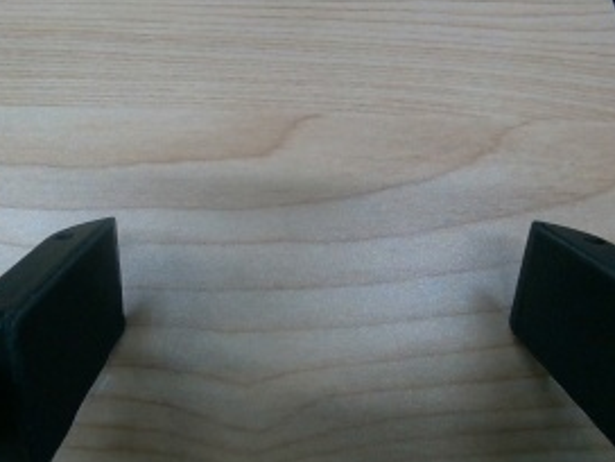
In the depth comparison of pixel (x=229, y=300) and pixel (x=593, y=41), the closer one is pixel (x=229, y=300).
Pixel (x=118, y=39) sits 5.4 inches from the camera.
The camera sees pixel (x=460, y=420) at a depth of 3.9 inches.
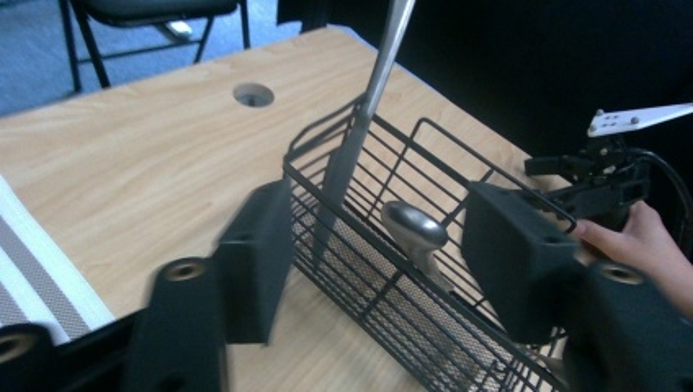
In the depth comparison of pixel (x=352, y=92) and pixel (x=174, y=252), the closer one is pixel (x=174, y=252).
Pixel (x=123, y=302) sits 9.9 inches from the camera.
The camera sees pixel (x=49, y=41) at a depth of 50.9 inches.
